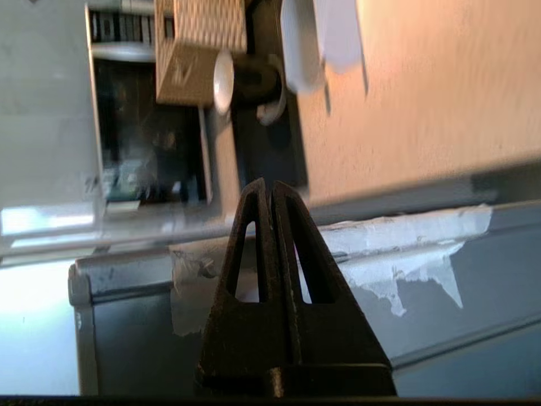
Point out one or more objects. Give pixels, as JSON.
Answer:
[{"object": "woven basket", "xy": [200, 51]}]

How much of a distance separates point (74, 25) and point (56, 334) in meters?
1.20

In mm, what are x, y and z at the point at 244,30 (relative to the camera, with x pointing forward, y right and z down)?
(695, -53, -331)

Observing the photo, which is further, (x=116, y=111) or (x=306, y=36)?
(x=116, y=111)

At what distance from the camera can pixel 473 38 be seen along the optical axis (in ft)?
1.10

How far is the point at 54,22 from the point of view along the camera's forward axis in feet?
4.09

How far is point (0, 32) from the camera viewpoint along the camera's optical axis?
3.833 ft

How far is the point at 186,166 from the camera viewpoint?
0.95 m

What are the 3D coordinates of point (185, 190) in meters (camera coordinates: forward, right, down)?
(0.941, -0.227, -0.032)

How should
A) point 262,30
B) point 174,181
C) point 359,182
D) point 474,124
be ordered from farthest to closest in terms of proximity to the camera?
point 174,181, point 262,30, point 359,182, point 474,124

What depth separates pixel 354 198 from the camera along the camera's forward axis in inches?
19.19

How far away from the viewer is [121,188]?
0.87m

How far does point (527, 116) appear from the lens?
302 mm

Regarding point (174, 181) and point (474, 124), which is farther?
point (174, 181)

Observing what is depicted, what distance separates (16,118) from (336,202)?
1212mm

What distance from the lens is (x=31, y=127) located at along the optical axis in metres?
1.20

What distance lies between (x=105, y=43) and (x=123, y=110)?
0.16 m
